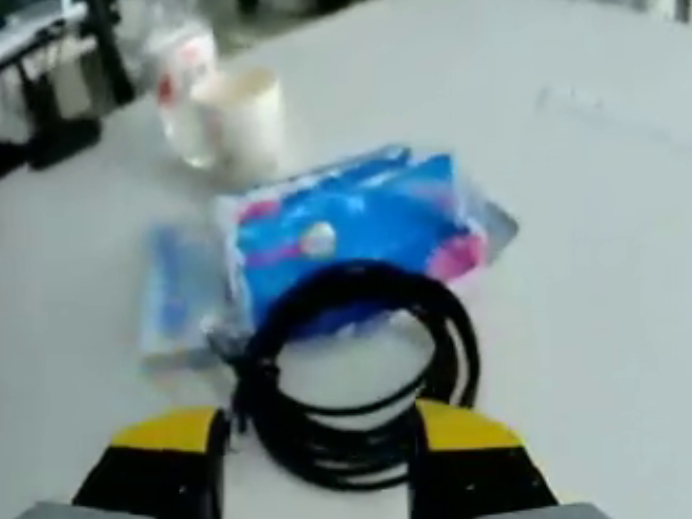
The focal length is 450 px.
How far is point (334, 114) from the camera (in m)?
0.42
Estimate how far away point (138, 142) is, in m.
0.45
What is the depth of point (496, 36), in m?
0.56
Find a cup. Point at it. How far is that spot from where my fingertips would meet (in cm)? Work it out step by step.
Where the fingertips would meet: at (337, 391), depth ≈ 12.8 cm
Cup: at (241, 104), depth ≈ 27.8 cm
Forward = object depth - fingertip depth = 27.8 - 12.8 = 15.0 cm
Right of the fingertips ≈ -4.8 cm
Down from the fingertips ≈ -12.2 cm
Distance = √(forward² + right² + down²) = √(15.0² + (-4.8)² + (-12.2)²) = 19.9 cm
